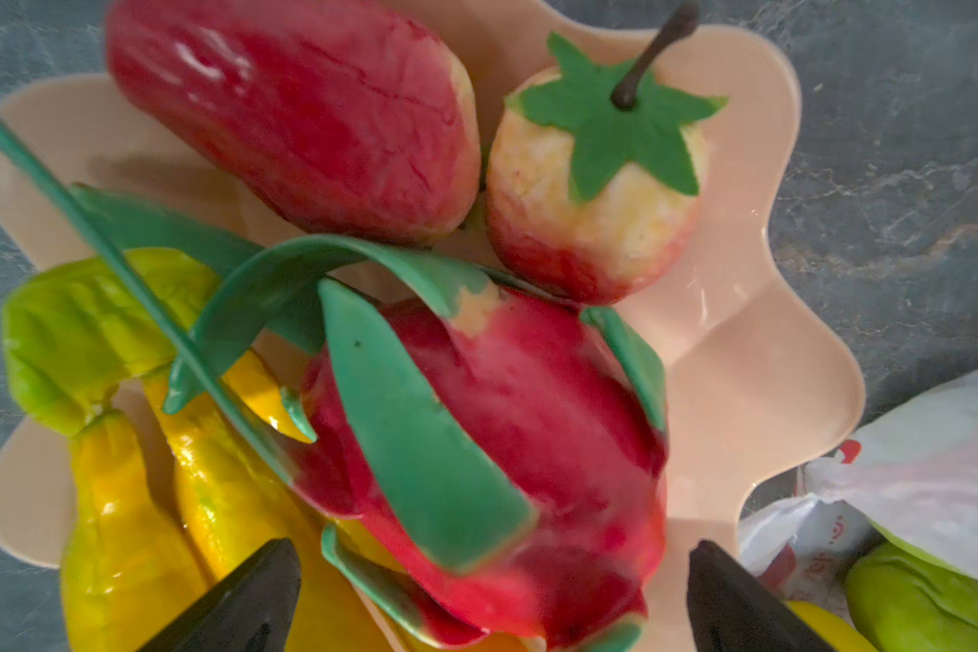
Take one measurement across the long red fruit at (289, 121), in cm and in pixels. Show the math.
True size ≈ 6.3 cm
Edges: (158, 121), (476, 121)
Size in pixels = 476 − 158 = 318 px
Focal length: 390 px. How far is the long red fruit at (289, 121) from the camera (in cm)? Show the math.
Depth = focal length × true size / size in pixels = 390 × 6.3 / 318 = 7.7 cm
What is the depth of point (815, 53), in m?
0.160
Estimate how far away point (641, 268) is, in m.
0.093
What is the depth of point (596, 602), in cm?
9.3
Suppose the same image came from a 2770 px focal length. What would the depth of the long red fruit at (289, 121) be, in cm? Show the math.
Depth = focal length × true size / size in pixels = 2770 × 6.3 / 318 = 54.9 cm
